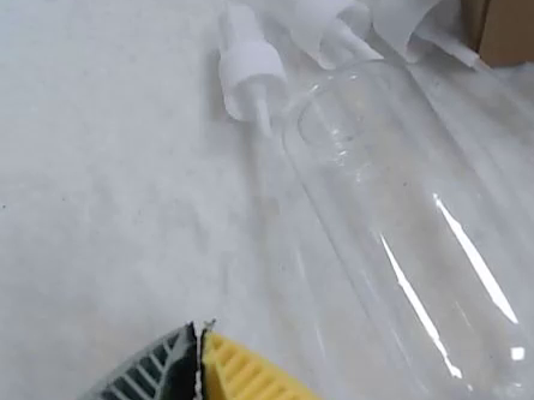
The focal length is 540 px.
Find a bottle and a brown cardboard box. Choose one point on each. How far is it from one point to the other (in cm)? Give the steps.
Bottle: at (448, 272), depth ≈ 15.6 cm
Brown cardboard box: at (507, 28), depth ≈ 15.8 cm
Difference in the image plane ≈ 7.3 cm
Depth difference = 15.8 - 15.6 = 0.2 cm
Distance = √(difference in the image plane² + depth difference²) = √(7.3² + 0.2²) = 7.3 cm
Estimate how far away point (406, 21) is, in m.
0.183
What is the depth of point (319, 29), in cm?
19.0
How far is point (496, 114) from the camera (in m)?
0.170
